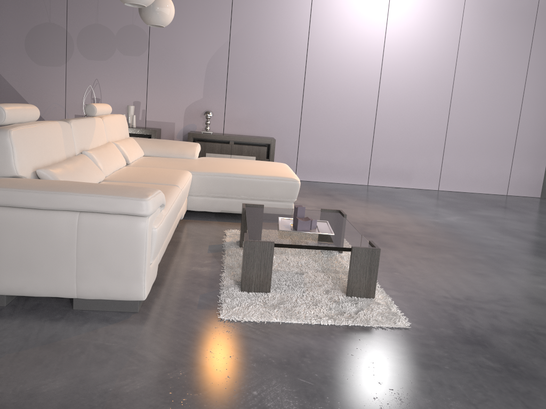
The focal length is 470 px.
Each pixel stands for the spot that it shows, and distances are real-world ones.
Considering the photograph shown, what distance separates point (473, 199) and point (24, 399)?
18.6 feet

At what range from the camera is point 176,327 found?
200 cm

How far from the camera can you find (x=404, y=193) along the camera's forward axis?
19.8 ft

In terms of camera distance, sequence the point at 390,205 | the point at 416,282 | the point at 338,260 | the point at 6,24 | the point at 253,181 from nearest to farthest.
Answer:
the point at 416,282, the point at 338,260, the point at 253,181, the point at 390,205, the point at 6,24

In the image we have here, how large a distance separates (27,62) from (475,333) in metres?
5.81

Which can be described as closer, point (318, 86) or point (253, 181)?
point (253, 181)

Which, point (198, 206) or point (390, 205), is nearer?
point (198, 206)

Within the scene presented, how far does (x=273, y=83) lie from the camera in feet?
20.1

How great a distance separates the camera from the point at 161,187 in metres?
2.94

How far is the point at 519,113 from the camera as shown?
6.44m

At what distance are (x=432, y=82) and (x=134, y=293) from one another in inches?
210

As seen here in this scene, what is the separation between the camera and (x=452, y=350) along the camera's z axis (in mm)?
2004

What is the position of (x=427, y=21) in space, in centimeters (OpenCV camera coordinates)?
(201, -208, 614)

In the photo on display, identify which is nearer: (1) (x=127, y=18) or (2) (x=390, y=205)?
(2) (x=390, y=205)

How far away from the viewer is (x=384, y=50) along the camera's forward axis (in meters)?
6.16

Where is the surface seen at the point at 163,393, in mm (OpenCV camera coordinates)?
(-359, 696, 1547)

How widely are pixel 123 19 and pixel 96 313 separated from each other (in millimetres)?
4709

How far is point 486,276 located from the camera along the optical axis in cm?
302

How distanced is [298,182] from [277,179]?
0.57 ft

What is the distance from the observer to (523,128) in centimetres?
647

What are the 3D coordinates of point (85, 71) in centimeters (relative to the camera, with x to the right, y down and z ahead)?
(-235, -137, 591)

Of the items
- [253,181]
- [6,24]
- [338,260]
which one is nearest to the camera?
[338,260]

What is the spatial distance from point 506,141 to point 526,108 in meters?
0.50
